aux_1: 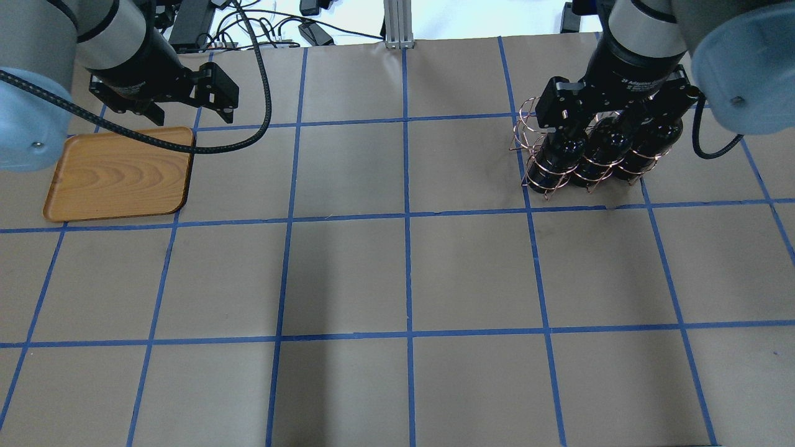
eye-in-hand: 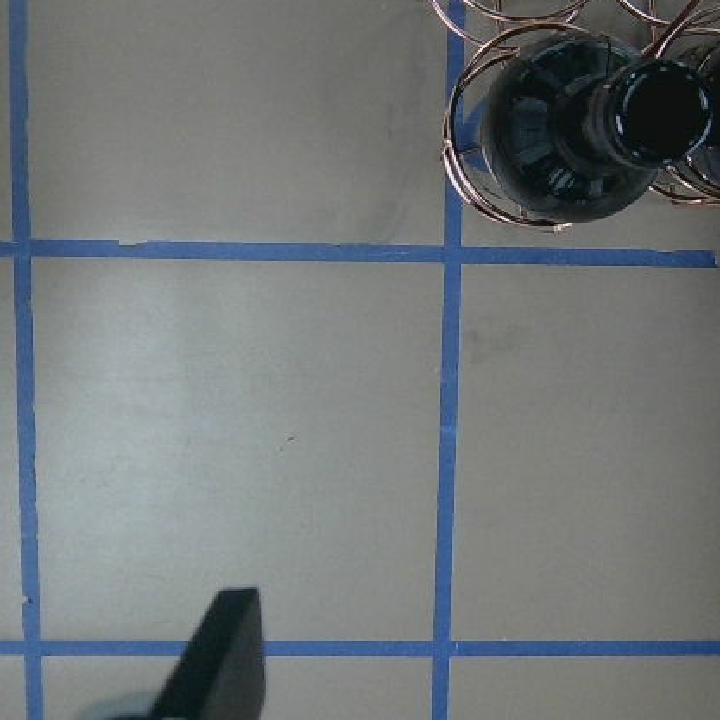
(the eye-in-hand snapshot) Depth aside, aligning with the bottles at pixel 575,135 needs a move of 3 cm to the right and 10 cm up.
